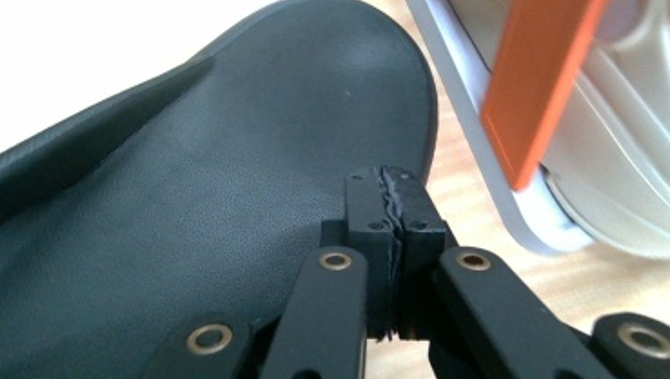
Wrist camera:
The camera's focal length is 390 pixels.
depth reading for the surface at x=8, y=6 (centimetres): 14
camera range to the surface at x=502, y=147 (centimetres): 16
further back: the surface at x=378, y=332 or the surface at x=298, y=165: surface at x=298, y=165
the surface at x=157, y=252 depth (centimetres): 12
